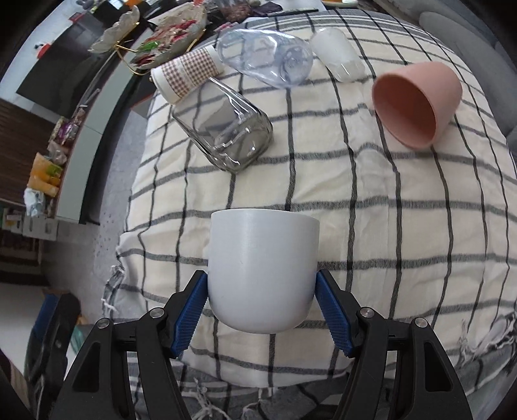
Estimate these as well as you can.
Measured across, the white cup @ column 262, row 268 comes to 5.9 centimeters.
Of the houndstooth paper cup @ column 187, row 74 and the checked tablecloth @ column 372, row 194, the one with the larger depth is the houndstooth paper cup.
